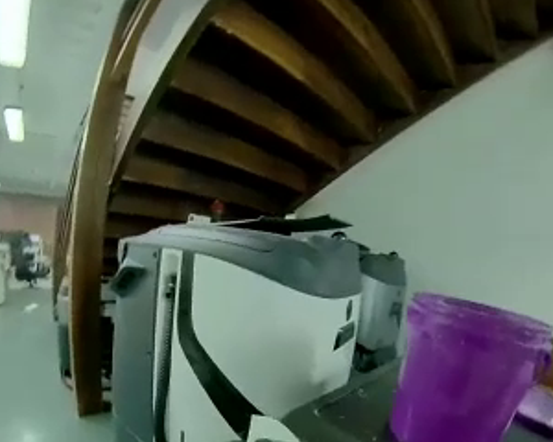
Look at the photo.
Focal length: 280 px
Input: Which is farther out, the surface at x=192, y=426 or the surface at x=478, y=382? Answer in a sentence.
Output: It's the surface at x=192, y=426.
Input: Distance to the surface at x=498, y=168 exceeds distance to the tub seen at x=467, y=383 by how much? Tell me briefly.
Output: 109.2 cm more distance.
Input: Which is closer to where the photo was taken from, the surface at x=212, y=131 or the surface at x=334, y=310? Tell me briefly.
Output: Closer: the surface at x=334, y=310
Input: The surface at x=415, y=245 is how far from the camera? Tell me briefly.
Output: Depth: 149.1 cm.
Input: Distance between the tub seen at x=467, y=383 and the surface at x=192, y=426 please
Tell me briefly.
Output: ~56.1 cm
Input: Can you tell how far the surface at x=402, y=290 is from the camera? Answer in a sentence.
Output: I'd estimate 125.7 cm.
